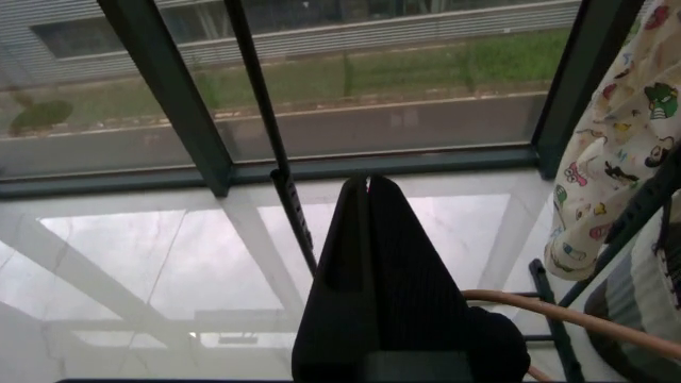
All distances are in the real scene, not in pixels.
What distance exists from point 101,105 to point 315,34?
959mm

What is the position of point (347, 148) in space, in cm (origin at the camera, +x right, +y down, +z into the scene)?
(4.4, -20.4, 152.9)

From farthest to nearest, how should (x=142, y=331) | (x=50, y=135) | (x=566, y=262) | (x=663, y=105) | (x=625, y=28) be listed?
(x=50, y=135) → (x=142, y=331) → (x=625, y=28) → (x=566, y=262) → (x=663, y=105)

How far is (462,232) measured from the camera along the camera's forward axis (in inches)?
49.86

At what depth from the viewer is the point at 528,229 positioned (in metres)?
1.24

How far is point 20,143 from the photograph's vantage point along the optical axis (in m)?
1.62

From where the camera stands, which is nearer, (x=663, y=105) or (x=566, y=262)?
(x=663, y=105)

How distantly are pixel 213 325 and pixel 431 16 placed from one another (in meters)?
1.26

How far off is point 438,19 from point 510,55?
28.8cm

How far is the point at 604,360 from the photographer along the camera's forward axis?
959 millimetres

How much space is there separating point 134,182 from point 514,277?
66.83 inches

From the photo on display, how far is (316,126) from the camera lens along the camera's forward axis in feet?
4.78

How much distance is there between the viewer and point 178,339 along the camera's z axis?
118.5 cm

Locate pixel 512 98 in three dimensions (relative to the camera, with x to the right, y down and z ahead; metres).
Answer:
(0.657, -0.363, 1.295)

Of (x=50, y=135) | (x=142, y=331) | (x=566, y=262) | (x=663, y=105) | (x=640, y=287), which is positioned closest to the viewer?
(x=663, y=105)

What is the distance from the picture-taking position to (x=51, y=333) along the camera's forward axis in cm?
127.2

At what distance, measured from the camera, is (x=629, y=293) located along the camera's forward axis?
2.617 feet

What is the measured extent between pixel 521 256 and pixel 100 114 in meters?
1.75

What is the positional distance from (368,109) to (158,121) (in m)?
0.90

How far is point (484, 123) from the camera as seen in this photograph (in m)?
1.38

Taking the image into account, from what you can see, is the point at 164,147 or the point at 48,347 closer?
the point at 48,347

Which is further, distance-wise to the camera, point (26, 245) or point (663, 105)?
point (26, 245)

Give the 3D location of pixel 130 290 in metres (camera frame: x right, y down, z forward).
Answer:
(-0.800, 0.371, 1.335)
